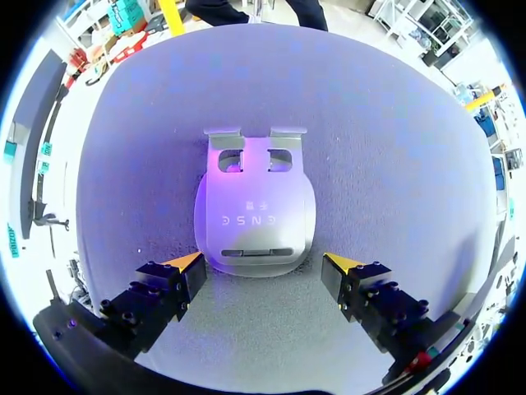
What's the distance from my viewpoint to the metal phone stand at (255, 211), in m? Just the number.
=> 0.098
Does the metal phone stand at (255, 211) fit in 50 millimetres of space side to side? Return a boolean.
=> false
